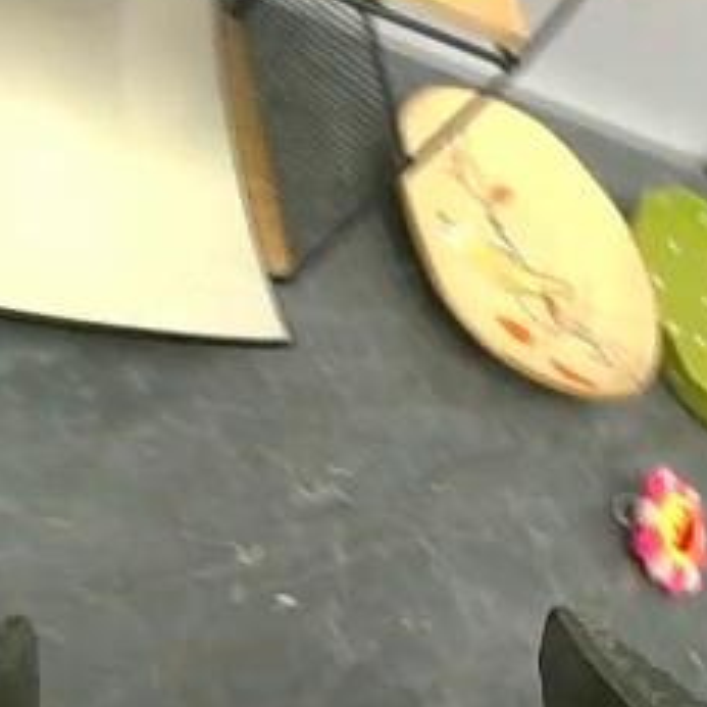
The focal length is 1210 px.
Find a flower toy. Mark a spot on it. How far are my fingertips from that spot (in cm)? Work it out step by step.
Where the fingertips would meet: at (288, 647), depth ≈ 14.9 cm
Flower toy: at (668, 515), depth ≈ 63.7 cm
Ahead = object depth − fingertip depth = 63.7 − 14.9 = 48.8 cm
Right of the fingertips ≈ 19.6 cm
Down from the fingertips ≈ -0.8 cm
Straight-line distance = √(ahead² + right² + down²) = √(48.8² + 19.6² + (-0.8)²) = 52.6 cm
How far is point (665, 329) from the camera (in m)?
0.719
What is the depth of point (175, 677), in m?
0.440
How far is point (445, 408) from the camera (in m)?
0.598
